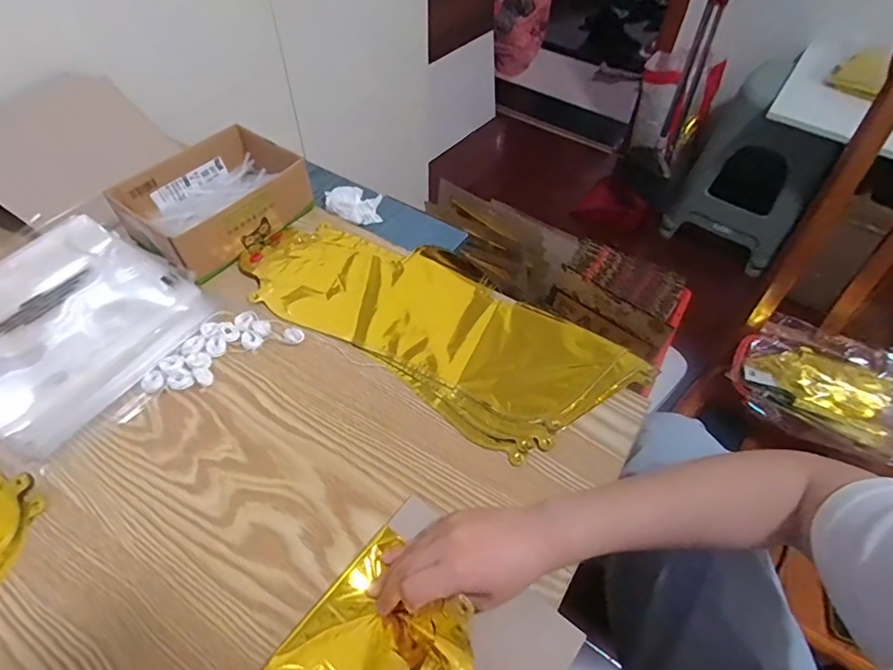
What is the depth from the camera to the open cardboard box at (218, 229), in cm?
60.2
